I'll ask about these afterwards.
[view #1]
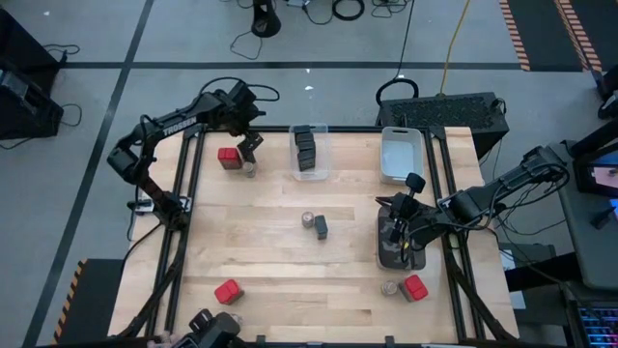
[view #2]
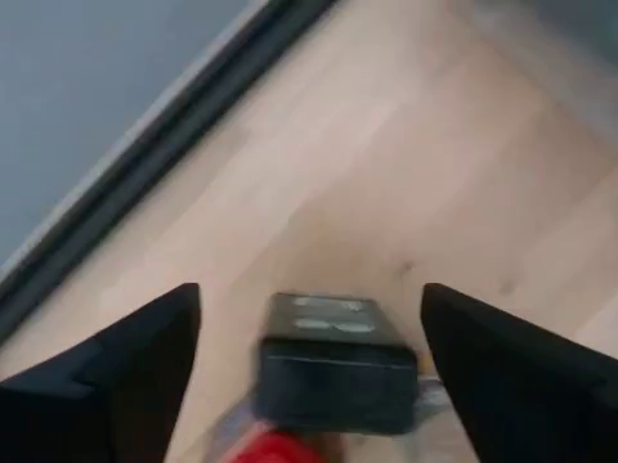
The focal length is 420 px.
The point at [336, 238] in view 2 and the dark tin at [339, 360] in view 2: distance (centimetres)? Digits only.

8.9

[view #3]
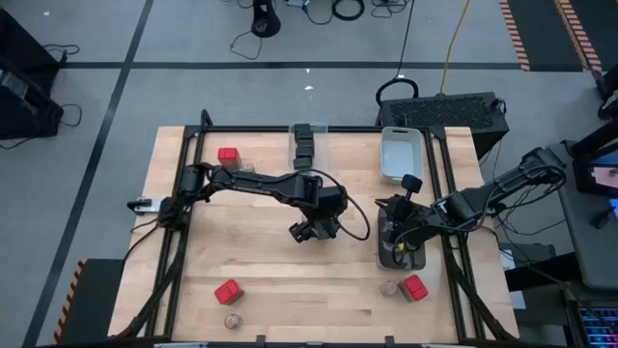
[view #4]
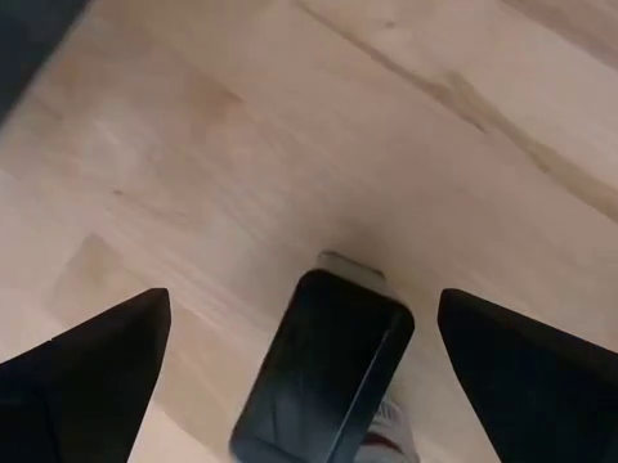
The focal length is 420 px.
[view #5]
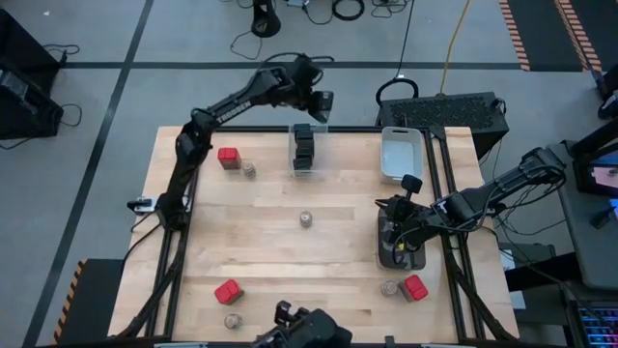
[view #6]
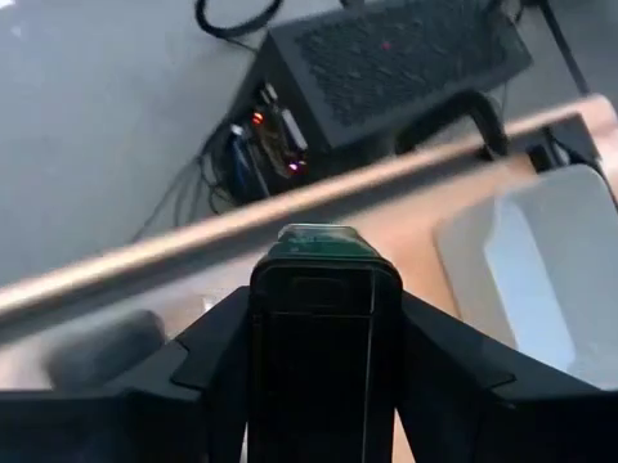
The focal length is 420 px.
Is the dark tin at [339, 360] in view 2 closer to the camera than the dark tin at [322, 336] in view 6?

no

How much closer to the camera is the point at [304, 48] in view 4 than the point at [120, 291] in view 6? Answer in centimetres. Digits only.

9.2

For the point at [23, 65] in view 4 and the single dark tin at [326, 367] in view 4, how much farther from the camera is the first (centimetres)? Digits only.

7.7

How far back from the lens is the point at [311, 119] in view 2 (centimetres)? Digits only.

21.3

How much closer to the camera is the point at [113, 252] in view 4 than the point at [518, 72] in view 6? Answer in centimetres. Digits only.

79.8

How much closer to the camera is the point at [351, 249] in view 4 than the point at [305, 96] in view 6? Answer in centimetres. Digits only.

55.2

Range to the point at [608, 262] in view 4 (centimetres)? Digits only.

17.7

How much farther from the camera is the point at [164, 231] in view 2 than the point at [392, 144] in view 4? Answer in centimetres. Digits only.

3.0

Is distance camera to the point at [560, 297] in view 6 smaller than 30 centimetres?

no

